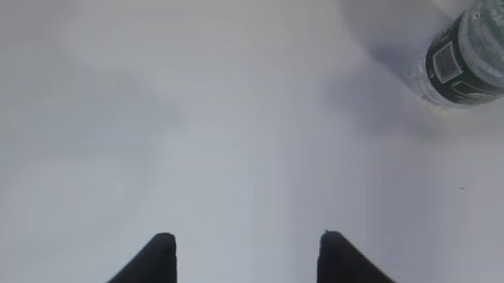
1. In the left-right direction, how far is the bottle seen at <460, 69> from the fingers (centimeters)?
right 13 centimeters
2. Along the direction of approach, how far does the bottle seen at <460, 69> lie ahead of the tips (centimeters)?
15 centimeters
